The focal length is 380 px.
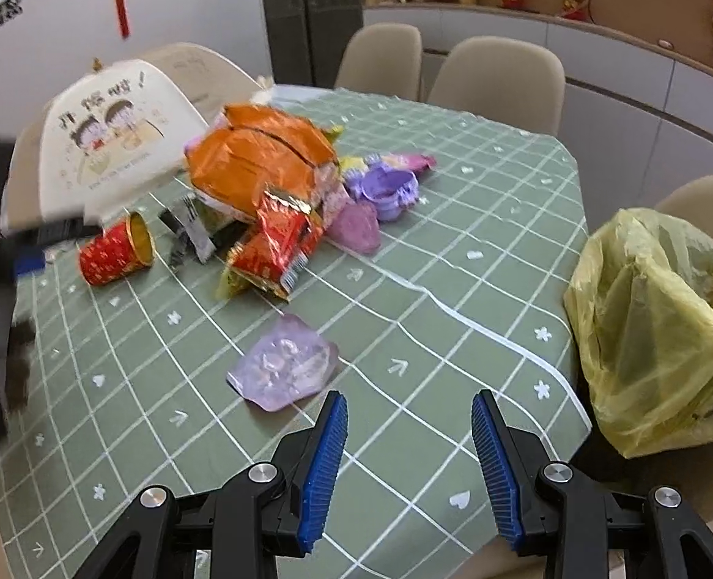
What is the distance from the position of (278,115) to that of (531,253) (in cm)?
29.9

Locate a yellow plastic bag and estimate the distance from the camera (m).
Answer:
[665,331], 0.211 m

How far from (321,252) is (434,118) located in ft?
1.352

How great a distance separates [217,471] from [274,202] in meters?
0.228

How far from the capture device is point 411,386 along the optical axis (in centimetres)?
26.2

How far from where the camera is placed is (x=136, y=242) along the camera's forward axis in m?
0.383

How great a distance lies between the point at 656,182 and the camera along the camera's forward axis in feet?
2.896

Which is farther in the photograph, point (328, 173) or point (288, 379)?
point (328, 173)

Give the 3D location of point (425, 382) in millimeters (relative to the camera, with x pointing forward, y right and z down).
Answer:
(263, 49, 67)

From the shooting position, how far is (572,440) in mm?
248

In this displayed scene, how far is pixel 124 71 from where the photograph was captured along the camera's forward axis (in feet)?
1.699

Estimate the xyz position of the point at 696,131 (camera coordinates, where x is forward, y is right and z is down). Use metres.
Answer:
(0.692, 0.961, -0.492)

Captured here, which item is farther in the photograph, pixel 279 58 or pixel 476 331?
pixel 279 58

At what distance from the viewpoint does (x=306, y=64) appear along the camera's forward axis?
181.1 cm

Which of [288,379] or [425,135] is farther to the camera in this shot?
[425,135]

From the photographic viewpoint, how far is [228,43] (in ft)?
5.879

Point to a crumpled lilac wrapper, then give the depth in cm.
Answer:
(284, 363), 28.6 cm

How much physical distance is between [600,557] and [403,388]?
0.220 m

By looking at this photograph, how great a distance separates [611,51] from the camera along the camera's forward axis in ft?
2.532
